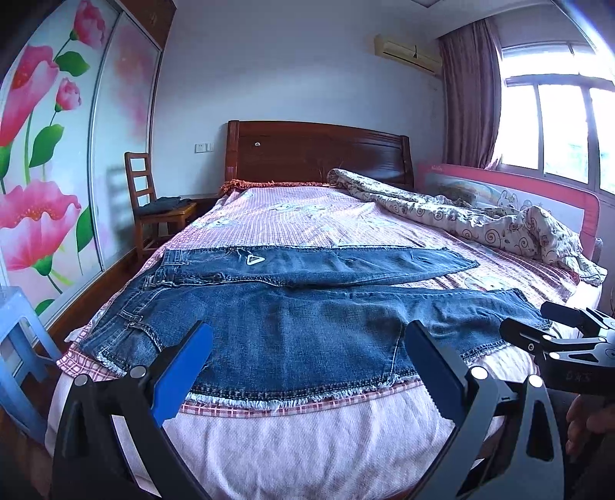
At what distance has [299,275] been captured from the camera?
0.381m

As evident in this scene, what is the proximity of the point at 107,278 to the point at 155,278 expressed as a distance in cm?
126.2

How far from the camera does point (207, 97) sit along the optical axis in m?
1.610

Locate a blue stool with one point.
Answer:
(19,339)

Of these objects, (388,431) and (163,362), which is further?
(388,431)

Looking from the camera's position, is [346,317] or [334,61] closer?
[346,317]

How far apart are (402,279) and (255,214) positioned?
2.368 ft

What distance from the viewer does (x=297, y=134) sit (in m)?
1.854

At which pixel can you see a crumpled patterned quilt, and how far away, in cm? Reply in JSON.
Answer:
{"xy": [481, 219], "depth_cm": 75.6}

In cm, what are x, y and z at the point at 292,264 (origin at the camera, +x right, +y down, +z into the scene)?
(-3.0, 1.0, 46.3)

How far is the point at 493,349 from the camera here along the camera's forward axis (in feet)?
0.776

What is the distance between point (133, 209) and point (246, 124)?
1.162 m

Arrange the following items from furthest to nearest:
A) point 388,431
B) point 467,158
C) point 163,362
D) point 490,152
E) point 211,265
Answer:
point 467,158 > point 490,152 > point 211,265 > point 388,431 > point 163,362

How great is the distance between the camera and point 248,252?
512mm

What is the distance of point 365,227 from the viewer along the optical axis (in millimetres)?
840

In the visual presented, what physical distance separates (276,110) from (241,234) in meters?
1.659

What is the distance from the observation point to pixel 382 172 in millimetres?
2103

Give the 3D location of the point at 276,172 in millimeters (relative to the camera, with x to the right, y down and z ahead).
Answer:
(-264, -734, 1899)

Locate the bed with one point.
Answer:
(315,215)

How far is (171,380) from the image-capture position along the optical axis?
67mm

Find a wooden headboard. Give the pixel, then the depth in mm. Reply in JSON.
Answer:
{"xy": [319, 154], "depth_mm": 1938}

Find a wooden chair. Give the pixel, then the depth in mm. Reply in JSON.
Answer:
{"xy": [186, 210], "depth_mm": 1302}
